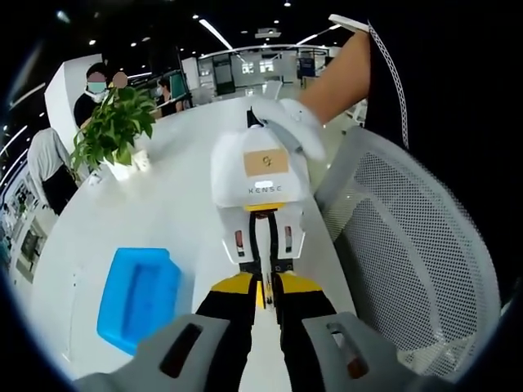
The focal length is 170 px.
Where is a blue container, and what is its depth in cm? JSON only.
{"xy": [140, 291], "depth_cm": 19.8}
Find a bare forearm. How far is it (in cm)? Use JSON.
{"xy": [341, 86], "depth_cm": 20.6}
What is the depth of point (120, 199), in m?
0.401
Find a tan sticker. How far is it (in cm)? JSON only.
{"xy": [270, 161], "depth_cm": 11.6}
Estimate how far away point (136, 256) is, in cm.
21.6
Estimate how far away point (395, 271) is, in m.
0.162
